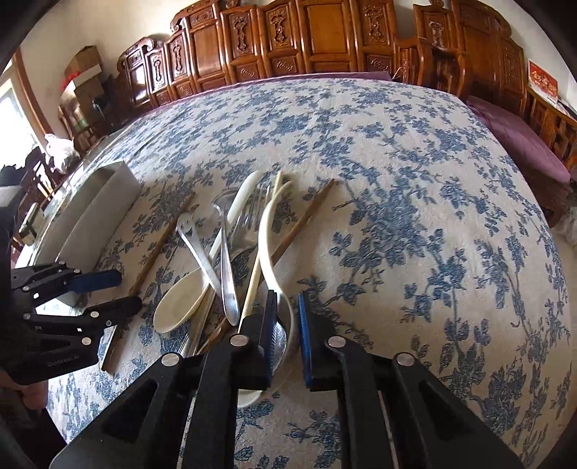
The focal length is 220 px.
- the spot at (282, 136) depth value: 11in.
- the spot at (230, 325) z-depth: 5in.
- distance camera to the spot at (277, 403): 4in.
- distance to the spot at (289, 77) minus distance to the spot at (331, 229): 27in.
